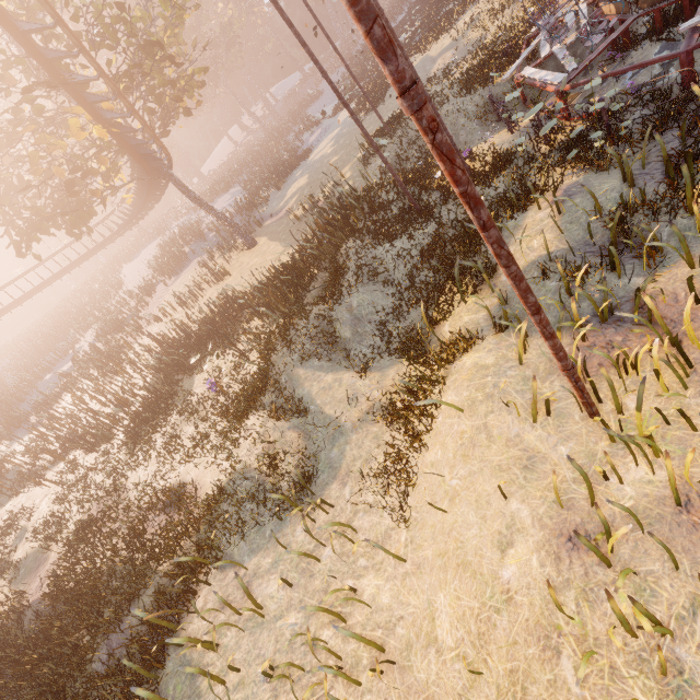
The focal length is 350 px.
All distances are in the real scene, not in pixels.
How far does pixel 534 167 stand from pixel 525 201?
87.5 inches

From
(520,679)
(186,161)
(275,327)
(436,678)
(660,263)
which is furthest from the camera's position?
(186,161)

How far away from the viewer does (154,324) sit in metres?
22.9

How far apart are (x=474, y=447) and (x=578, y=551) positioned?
7.45 feet

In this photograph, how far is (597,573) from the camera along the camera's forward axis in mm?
4262

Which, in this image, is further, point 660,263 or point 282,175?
point 282,175

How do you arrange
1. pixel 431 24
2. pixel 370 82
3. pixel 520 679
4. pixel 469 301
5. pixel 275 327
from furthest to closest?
pixel 370 82, pixel 431 24, pixel 275 327, pixel 469 301, pixel 520 679

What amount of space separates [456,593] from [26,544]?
16163 millimetres

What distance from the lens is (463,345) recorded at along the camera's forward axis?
803 centimetres

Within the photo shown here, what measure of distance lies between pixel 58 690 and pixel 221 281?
18615mm

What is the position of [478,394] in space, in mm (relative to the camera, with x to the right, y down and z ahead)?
(2573, 887, 7008)

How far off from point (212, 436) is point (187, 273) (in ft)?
63.0

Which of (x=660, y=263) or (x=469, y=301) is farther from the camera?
(x=469, y=301)

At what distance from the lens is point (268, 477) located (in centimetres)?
945

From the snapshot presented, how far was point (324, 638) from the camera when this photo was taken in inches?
255

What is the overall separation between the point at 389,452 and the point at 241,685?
16.7 feet

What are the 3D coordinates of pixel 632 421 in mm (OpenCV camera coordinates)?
(4250, 1077, 5262)

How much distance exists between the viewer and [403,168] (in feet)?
56.1

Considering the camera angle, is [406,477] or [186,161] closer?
[406,477]

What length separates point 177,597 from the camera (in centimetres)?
750

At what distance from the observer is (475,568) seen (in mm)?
5289

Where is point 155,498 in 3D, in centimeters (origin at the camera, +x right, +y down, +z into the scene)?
(-621, 474, 1119)

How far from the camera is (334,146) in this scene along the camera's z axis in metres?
26.6
